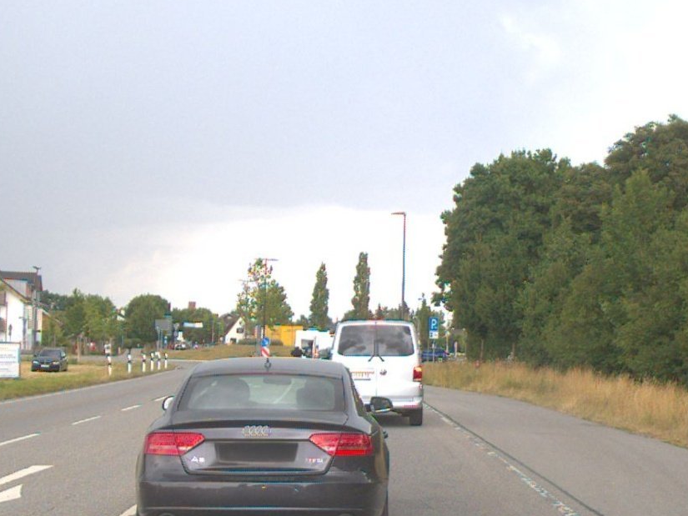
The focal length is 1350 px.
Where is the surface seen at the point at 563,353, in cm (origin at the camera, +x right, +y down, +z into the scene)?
(816, 336, 4967)

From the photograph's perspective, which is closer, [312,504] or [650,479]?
[312,504]

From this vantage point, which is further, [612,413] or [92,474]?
[612,413]

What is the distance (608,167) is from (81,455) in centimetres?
5367

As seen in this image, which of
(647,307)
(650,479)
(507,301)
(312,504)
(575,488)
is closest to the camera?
(312,504)

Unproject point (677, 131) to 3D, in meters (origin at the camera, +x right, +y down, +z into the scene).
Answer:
(17.15, -6.19, 69.09)

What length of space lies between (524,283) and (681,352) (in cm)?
2186

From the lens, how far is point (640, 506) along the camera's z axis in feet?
42.6

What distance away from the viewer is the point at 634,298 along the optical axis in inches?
1811

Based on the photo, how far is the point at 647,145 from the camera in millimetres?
68443

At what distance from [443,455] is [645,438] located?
7.05 meters

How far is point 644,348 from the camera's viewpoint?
1715 inches

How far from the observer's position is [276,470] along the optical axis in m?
8.82

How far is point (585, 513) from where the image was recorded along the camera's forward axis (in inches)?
480

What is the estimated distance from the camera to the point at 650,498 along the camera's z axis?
13780 millimetres

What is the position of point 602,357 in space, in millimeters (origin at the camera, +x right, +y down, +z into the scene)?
(9265, 3367, 47805)

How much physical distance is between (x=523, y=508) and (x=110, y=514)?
12.6ft

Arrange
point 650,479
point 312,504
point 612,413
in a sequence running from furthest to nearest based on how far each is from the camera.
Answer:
point 612,413 → point 650,479 → point 312,504

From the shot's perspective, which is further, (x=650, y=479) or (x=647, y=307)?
(x=647, y=307)

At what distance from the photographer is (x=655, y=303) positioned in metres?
44.5

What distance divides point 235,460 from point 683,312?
36074 mm

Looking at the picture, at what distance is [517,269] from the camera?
68.5m

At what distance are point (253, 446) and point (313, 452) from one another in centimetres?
40
